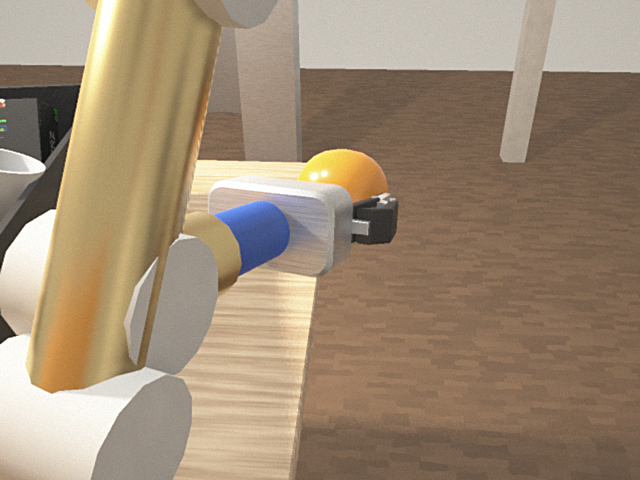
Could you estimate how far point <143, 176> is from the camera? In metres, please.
0.221 metres
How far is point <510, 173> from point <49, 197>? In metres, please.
2.825 metres
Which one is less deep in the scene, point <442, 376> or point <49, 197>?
point <49, 197>
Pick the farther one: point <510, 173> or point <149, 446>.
point <510, 173>
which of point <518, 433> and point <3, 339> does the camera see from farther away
point <518, 433>
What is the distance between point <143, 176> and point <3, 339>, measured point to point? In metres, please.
0.280 metres
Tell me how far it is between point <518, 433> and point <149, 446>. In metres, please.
1.553 metres
